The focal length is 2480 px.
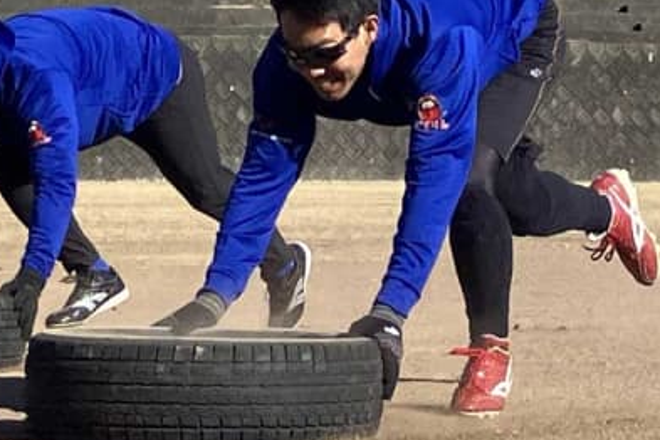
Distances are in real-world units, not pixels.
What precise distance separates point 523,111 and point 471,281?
23.1 inches

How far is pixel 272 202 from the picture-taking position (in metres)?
6.94

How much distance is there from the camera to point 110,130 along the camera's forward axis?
922cm

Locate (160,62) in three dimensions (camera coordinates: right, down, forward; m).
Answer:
(-0.64, -0.59, 9.35)

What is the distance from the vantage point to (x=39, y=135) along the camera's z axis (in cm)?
820

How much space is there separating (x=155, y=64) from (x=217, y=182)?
20.9 inches

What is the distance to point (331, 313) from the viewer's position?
11270 millimetres

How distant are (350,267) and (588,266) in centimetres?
138

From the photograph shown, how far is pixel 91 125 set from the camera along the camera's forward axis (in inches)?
356

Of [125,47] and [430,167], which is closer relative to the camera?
[430,167]

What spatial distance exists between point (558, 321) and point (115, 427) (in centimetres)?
473

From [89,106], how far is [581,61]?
14.7m

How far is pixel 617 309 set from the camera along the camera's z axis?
1147cm

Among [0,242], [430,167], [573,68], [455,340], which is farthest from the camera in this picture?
[573,68]

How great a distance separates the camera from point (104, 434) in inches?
256

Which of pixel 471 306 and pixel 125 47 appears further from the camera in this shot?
pixel 125 47

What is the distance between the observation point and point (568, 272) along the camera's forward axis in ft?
44.9

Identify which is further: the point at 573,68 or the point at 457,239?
the point at 573,68

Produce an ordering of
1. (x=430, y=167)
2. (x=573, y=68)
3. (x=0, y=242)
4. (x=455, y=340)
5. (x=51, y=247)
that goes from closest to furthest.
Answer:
(x=430, y=167), (x=51, y=247), (x=455, y=340), (x=0, y=242), (x=573, y=68)

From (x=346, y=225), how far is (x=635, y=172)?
6.86m

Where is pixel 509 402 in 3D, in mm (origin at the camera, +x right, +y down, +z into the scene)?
(566, 574, 7837)

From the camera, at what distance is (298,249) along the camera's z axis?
30.1 feet

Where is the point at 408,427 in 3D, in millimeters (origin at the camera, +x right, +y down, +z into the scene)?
(225, 590, 7075)
